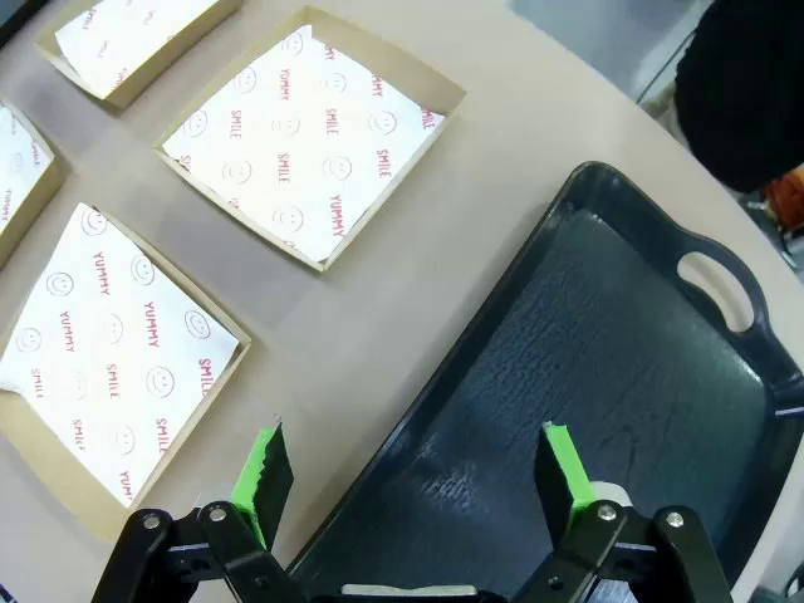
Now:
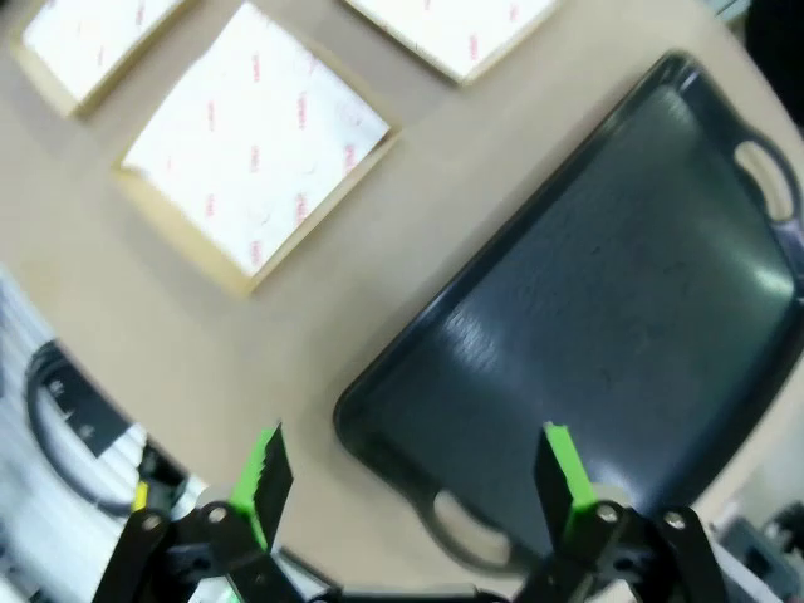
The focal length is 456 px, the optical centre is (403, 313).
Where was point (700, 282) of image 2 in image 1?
[653, 437]
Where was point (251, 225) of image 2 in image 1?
[119, 454]
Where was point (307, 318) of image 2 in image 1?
hidden
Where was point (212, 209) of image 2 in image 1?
[81, 437]
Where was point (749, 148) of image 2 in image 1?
[695, 260]
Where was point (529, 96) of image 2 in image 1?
[410, 266]
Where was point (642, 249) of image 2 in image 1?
[574, 423]
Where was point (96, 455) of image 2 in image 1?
out of view
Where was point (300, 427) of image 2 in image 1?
out of view
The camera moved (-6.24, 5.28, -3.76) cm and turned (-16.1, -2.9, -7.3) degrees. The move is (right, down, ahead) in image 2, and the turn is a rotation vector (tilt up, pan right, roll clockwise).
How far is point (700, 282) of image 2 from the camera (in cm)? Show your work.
In image 1: (653, 437)
Lens distortion: too large to triangulate
Estimated depth ~ 30.6 cm
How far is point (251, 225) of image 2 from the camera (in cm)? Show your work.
In image 1: (119, 454)
Lens distortion: too large to triangulate
Estimated depth ~ 28.0 cm
